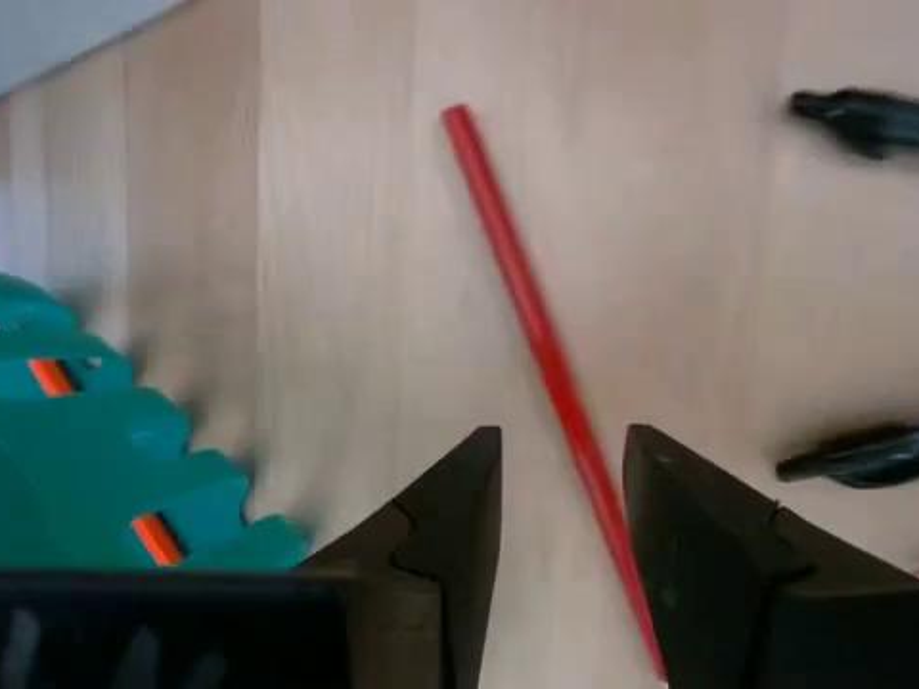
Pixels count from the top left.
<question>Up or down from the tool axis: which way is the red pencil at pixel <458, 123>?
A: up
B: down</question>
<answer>A</answer>
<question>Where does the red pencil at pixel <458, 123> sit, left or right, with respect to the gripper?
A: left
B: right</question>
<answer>A</answer>
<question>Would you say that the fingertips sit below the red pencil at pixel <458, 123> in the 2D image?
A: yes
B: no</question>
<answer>A</answer>
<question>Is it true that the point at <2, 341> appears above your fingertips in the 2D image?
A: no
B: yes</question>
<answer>B</answer>
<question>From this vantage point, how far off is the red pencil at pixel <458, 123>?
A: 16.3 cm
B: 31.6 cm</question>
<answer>A</answer>
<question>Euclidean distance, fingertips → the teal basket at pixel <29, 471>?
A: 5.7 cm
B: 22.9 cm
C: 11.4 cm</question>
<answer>C</answer>
